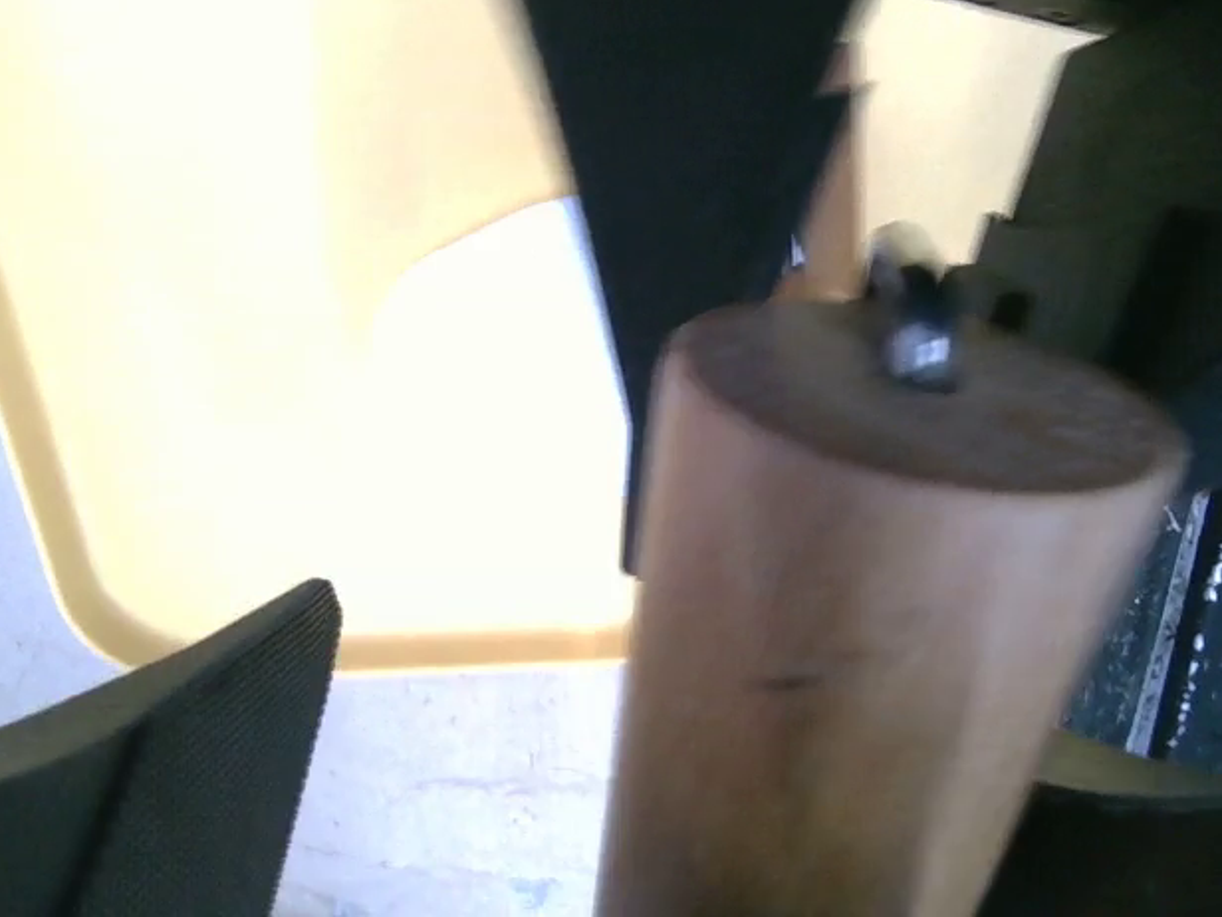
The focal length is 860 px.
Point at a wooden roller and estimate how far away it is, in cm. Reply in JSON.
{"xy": [897, 530], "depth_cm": 4.6}
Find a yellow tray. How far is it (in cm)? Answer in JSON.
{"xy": [209, 147], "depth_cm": 22.0}
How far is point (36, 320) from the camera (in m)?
0.237
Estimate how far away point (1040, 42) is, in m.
0.211
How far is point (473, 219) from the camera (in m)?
0.226
